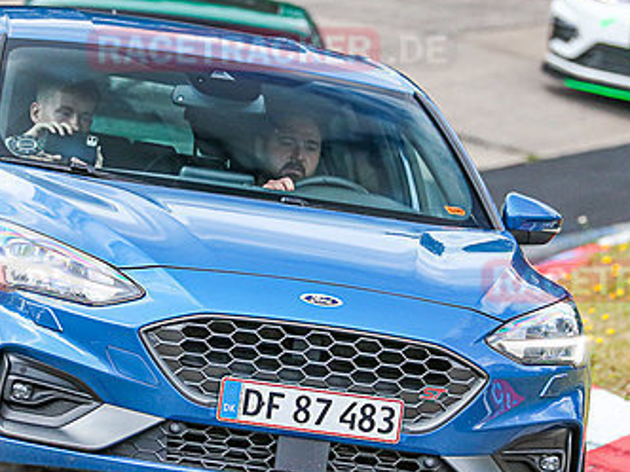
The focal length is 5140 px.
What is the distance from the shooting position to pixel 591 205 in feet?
108

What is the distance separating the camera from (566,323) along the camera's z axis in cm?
1635

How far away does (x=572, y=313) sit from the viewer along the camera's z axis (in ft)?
54.2

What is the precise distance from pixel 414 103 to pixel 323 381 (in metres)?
3.67

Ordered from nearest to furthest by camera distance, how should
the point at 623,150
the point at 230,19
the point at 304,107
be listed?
1. the point at 304,107
2. the point at 230,19
3. the point at 623,150

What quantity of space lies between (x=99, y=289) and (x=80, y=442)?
47cm

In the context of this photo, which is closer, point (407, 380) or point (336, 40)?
point (407, 380)

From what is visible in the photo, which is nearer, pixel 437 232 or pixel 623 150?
pixel 437 232

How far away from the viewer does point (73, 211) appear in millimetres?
15881

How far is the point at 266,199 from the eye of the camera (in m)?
16.9

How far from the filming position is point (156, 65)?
17.9 metres

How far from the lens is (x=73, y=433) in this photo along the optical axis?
15.2 meters

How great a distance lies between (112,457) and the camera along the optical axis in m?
15.2

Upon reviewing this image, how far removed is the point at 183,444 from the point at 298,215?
1594 mm

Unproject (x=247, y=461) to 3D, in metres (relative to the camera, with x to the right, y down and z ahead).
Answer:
(-0.20, 0.67, 15.31)

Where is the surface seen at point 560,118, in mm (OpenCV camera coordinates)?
(1785, -854, 37349)

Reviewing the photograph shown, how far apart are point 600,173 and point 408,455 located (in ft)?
62.6

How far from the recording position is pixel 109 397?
1511 cm

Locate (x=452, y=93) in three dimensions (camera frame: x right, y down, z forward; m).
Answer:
(1.03, -1.06, 38.32)

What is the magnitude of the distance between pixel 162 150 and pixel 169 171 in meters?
0.19

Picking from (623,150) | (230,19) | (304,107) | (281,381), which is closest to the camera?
(281,381)

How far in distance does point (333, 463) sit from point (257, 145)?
2394 mm

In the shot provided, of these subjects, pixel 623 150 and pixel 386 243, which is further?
pixel 623 150
